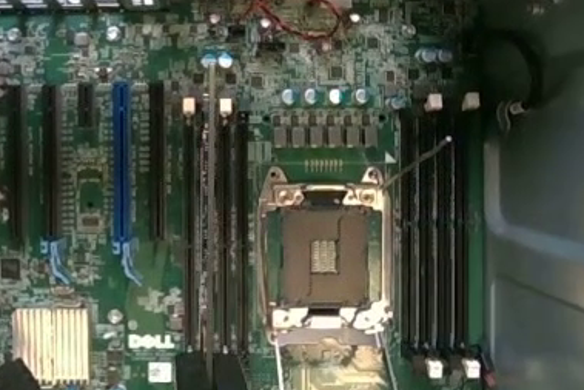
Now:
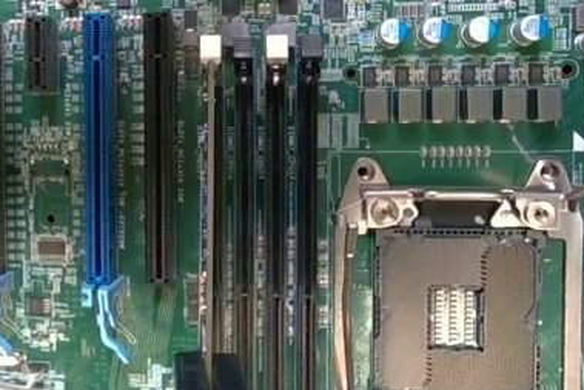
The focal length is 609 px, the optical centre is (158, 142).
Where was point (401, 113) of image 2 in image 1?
[293, 141]
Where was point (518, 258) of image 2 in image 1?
[357, 222]
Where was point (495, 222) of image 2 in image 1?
[344, 202]
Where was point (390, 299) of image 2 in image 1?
[289, 247]
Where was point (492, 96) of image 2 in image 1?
[342, 132]
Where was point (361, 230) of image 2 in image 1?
[272, 208]
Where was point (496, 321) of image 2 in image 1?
[346, 257]
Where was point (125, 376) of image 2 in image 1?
[135, 299]
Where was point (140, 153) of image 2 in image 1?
[146, 164]
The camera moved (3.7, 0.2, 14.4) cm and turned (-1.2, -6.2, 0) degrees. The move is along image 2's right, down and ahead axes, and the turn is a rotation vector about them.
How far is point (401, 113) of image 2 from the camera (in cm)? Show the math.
In image 1: (293, 141)
Lens distortion: small
Without the rotation = (293, 141) rotated by (1.2, 6.2, 0) degrees = (364, 128)
Parallax in x = 364 - 401 = -37 px
Pixels from centre = 364 - 158 = 206 px
Depth = (focal length · move right - pixels from centre · move ahead) / parallax = (609 · 3.7 - 206 · 14.4) / (-37) = (2253.3 - 2966.4) / (-37) = -713.1 / (-37) = 19.3 cm
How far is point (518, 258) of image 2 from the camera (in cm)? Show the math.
In image 1: (357, 222)
Lens distortion: small
Without the rotation = (357, 222) rotated by (1.2, 6.2, 0) degrees = (432, 212)
Parallax in x = 432 - 518 = -86 px
Pixels from centre = 432 - 158 = 274 px
Depth = (focal length · move right - pixels from centre · move ahead) / parallax = (609 · 3.7 - 274 · 14.4) / (-86) = (2253.3 - 3945.6) / (-86) = -1692.3 / (-86) = 19.7 cm
